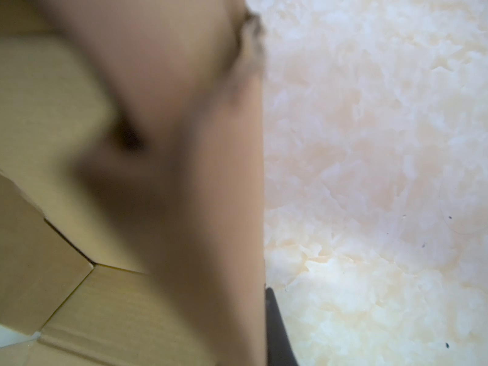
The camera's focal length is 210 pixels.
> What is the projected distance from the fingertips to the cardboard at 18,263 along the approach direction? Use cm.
2.3 cm along the approach axis.
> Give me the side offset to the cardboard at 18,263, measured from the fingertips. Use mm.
Just about 138 mm left.
